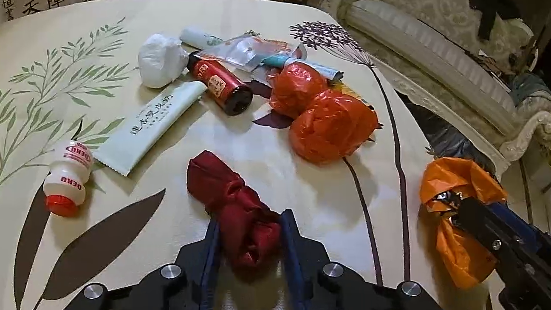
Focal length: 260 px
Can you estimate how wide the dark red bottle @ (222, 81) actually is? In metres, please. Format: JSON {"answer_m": 0.023}
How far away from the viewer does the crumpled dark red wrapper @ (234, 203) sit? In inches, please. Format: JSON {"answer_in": 4.7}
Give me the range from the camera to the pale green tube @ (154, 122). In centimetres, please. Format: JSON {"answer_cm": 15.8}
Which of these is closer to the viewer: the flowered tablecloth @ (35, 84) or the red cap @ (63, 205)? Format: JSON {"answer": "red cap"}
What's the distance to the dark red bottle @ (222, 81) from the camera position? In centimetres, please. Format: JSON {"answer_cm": 18.0}
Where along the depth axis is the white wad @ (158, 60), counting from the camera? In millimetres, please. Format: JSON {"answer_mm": 176}
